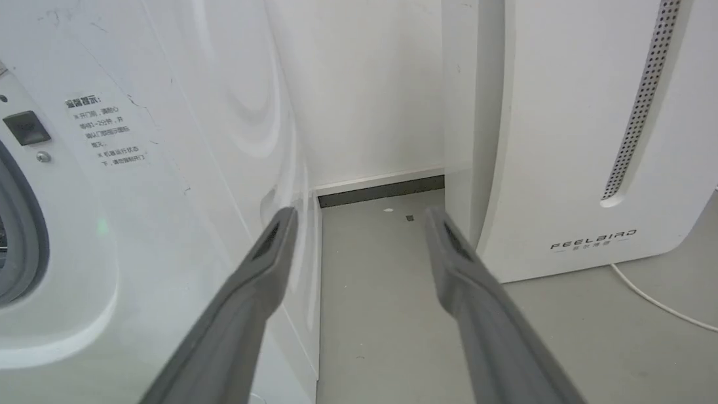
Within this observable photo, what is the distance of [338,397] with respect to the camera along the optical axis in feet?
1.63

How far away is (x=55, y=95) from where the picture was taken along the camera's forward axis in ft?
0.60

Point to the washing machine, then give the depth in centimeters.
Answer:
[154, 196], 22.7 centimeters

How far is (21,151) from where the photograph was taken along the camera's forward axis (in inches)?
8.74

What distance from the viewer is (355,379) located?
515mm

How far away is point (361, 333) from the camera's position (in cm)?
57.6

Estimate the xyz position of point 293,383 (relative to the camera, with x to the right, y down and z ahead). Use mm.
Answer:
(-83, 230, 406)

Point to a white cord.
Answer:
(692, 320)

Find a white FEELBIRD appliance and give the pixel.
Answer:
[592, 130]

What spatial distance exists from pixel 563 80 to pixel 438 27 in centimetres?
38.0

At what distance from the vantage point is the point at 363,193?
87.2cm

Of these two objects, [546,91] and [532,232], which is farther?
[532,232]

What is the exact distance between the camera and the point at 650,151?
1.380 feet

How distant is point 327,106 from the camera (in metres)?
0.74

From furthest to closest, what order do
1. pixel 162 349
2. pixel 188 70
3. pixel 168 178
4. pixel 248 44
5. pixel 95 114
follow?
pixel 248 44, pixel 162 349, pixel 188 70, pixel 168 178, pixel 95 114

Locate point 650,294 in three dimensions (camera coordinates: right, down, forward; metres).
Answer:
(0.495, 0.157, 0.534)

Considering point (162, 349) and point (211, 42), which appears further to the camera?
point (162, 349)

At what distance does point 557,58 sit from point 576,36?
0.99 inches

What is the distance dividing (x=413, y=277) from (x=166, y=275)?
0.48 m

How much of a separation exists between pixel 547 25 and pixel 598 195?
0.27 meters
